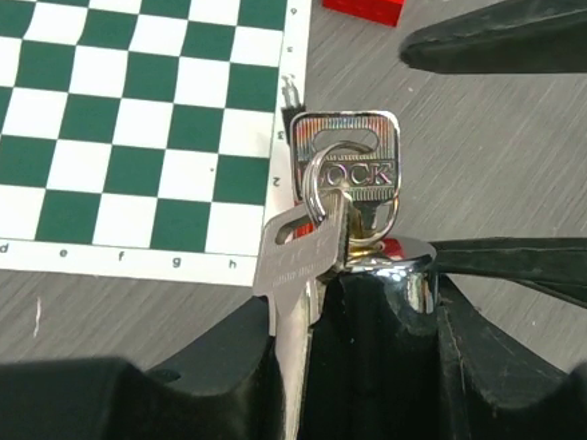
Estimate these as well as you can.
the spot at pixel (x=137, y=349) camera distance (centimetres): 39.7
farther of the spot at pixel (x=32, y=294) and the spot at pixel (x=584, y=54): spot at pixel (x=32, y=294)
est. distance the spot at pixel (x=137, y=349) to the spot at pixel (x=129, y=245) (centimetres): 7.0
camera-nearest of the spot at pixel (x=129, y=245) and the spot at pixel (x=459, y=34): spot at pixel (x=459, y=34)
